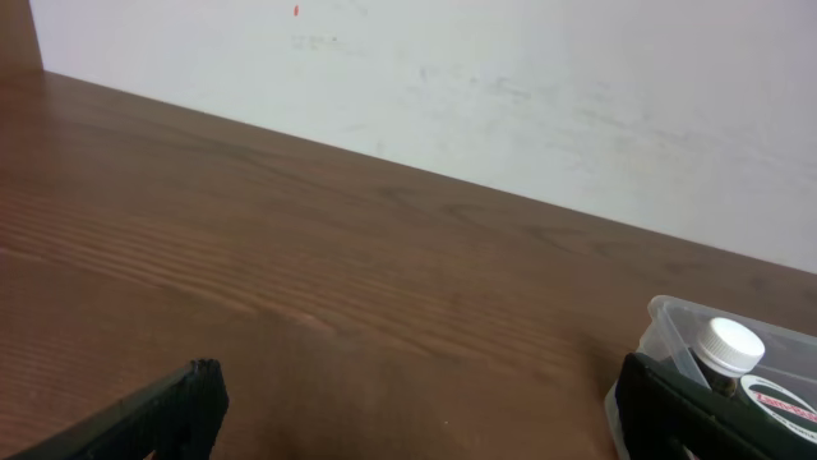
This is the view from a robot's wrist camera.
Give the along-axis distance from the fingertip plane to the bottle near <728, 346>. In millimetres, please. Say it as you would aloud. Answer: one hundred thirteen millimetres
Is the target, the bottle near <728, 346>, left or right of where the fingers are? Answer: right
